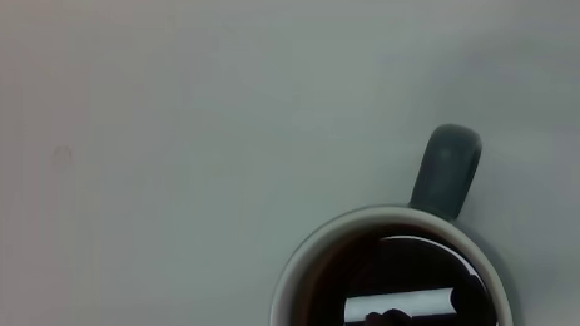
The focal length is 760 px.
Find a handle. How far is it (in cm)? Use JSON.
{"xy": [451, 156], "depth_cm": 26.7}
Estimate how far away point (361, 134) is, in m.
0.337
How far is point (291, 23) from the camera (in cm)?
34.8
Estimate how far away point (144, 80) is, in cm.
36.3
